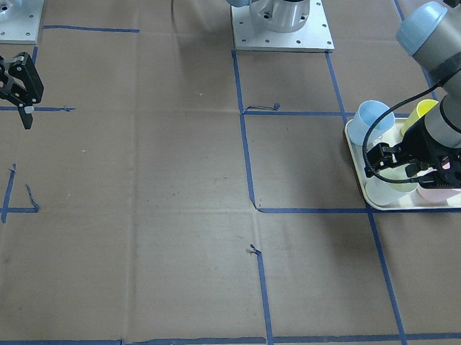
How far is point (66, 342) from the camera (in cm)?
73.0
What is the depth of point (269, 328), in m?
0.759
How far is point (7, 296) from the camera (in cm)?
76.4
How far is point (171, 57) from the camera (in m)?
1.053
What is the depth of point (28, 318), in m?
0.744
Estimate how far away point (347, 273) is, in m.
0.810
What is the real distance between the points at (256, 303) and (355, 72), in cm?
62.1
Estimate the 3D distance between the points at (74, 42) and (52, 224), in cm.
46.4
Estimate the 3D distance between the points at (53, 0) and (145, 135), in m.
0.484
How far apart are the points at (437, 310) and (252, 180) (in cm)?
40.7
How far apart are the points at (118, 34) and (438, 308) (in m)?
0.900
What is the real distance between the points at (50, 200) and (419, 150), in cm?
66.9
